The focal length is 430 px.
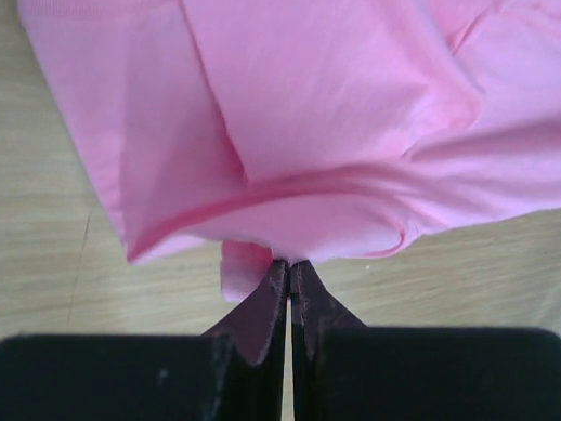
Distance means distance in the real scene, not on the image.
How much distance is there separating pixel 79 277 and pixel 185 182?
0.270 feet

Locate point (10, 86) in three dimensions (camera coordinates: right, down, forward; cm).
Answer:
(-11.3, -5.2, 18.2)

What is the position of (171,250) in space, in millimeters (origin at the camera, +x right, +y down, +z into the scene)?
(-63, 23, 249)

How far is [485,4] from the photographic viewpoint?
257mm

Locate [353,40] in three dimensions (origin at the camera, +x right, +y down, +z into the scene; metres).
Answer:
(0.041, -0.095, 0.234)

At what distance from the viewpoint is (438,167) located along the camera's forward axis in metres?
0.30

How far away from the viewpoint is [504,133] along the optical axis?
0.34 metres

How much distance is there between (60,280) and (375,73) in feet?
0.71

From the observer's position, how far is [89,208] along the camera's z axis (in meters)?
0.23

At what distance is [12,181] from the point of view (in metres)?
0.20

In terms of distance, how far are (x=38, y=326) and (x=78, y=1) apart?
181 mm

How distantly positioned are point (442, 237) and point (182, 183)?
264mm

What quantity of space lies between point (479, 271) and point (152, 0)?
0.43 meters

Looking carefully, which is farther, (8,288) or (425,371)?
(8,288)

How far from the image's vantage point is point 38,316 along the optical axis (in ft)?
0.81

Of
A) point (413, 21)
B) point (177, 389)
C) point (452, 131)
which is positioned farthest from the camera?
point (452, 131)

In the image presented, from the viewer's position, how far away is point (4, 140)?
0.632 feet

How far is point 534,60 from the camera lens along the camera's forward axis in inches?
12.35

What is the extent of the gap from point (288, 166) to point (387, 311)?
23.3 cm

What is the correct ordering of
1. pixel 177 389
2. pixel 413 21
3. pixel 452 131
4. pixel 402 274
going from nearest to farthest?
pixel 177 389, pixel 413 21, pixel 452 131, pixel 402 274

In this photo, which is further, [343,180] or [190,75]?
[343,180]

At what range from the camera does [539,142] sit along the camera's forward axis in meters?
0.35

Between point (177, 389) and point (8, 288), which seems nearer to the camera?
point (177, 389)
